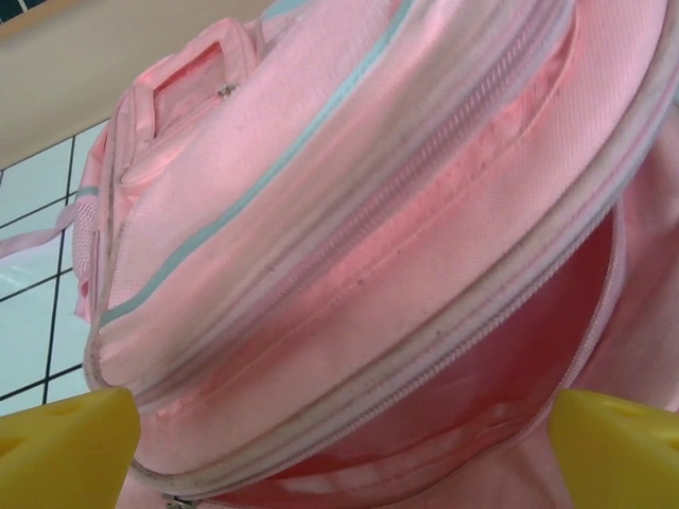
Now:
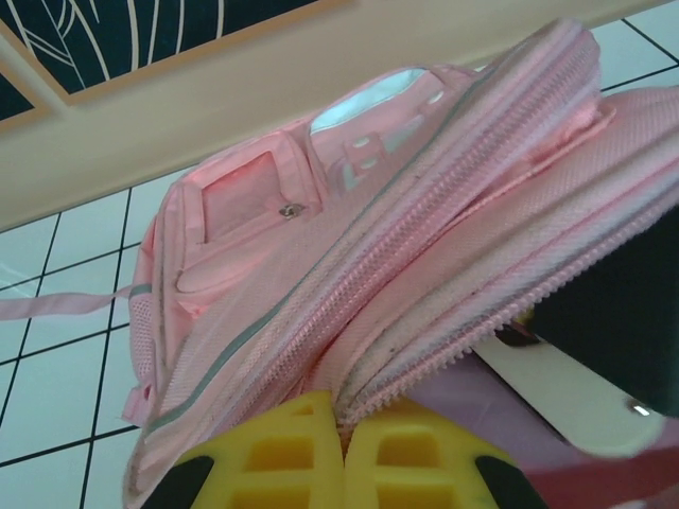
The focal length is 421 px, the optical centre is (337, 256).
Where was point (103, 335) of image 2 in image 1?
[53, 280]
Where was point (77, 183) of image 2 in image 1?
[18, 137]
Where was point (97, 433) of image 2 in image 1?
[50, 374]
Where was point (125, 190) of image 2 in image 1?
[68, 139]
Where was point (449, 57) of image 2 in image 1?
out of view
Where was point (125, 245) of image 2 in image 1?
[71, 192]
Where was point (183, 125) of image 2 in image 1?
[120, 61]
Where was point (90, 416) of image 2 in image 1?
[44, 358]
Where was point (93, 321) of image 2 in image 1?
[43, 268]
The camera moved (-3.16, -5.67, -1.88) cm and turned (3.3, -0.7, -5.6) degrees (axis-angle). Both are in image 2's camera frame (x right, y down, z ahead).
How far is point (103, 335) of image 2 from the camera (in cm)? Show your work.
In image 1: (53, 280)
Lens distortion: small
Corrected for the turn = (53, 280) rotated by (-3.3, 0.7, 5.6) degrees = (57, 277)
Shift in y = 277 - 335 = -58 px
Pixels from centre = 277 - 256 = 21 px
Depth = (focal length * move down - pixels from centre * move ahead) / shift = (421 * (-5.67) - 21 * (-1.88)) / (-58) = (-2387.07 - (-39.48)) / (-58) = -2347.59 / (-58) = 40.5 cm
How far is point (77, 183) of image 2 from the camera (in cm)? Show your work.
In image 1: (18, 137)
Lens distortion: small
Corrected for the turn = (18, 137) rotated by (-3.3, 0.7, 5.6) degrees = (43, 134)
Shift in y = 134 - 183 = -49 px
Pixels from centre = 134 - 256 = -122 px
Depth = (focal length * move down - pixels from centre * move ahead) / shift = (421 * (-5.67) - (-122) * (-1.88)) / (-49) = (-2387.07 - 229.36) / (-49) = -2616.43 / (-49) = 53.4 cm
